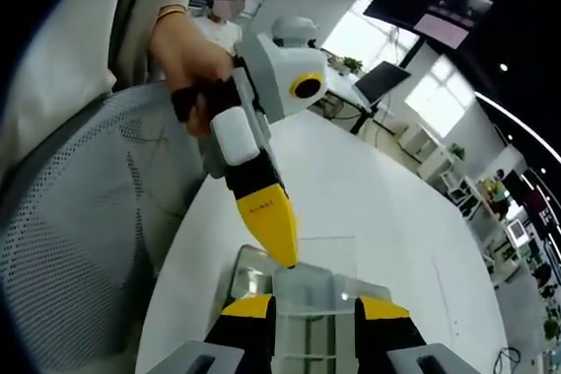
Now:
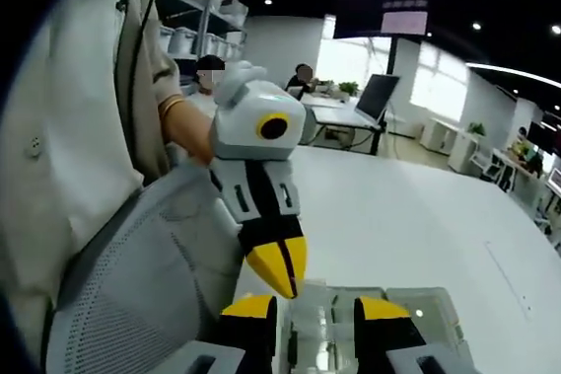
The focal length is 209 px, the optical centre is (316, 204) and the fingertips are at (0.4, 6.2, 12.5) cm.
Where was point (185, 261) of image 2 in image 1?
[134, 189]
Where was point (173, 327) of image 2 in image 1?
[104, 259]
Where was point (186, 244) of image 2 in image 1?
[140, 169]
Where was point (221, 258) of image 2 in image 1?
[171, 194]
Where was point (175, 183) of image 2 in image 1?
[146, 97]
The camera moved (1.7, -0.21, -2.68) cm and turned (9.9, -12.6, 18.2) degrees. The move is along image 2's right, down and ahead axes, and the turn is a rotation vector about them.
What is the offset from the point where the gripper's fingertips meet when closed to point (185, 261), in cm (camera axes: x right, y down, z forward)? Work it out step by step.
Match in image 1: (134, 189)
Lens distortion: too large to triangulate
Depth ~ 23.0 cm
Right of the camera ~ -17.3 cm
Down from the camera ~ 7.6 cm
Offset = (right, down, depth) - fingertips = (-17.3, 7.6, 23.0) - (0.4, 6.2, 12.5) = (-17.7, 1.4, 10.5) cm
Between the fingers? no
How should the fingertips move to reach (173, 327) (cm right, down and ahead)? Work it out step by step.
Match in image 1: (104, 259)
Lens distortion: too large to triangulate
Depth ~ 17.6 cm
Right of the camera ~ -17.4 cm
Down from the camera ~ 14.9 cm
Offset = (right, down, depth) - fingertips = (-17.4, 14.9, 17.6) - (0.4, 6.2, 12.5) = (-17.8, 8.7, 5.1) cm
Between the fingers? no
